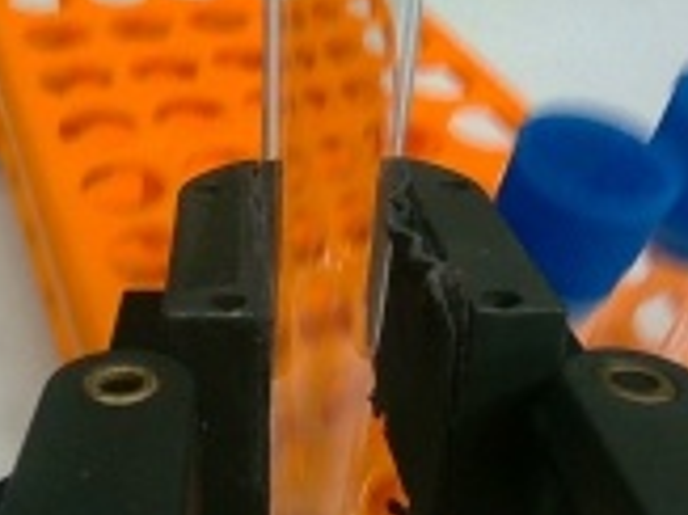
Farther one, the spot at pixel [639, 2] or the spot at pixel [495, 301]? The spot at pixel [639, 2].
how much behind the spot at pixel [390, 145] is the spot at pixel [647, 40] 12.0 in.
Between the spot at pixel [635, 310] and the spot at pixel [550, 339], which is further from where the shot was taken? The spot at pixel [635, 310].
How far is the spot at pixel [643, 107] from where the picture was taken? 13.4 in.
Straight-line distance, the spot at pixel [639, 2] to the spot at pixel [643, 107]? 3.5 in.
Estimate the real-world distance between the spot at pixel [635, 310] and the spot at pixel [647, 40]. 11.7 in.
